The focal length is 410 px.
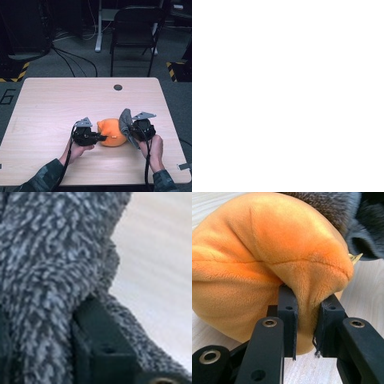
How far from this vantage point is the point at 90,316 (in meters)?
0.087

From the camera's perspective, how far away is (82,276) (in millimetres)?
91

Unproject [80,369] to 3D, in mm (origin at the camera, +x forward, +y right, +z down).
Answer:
(79, -3, 15)

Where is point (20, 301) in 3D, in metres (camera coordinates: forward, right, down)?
(0.086, -0.016, 0.003)

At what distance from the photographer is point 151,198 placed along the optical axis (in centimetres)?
26.2

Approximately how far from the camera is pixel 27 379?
7.9 cm

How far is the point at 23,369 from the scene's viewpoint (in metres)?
0.080

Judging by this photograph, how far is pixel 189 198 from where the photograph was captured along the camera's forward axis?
26.9 cm

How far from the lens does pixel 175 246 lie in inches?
9.83

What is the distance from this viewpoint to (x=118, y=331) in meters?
0.083

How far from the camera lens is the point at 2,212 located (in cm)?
9.5
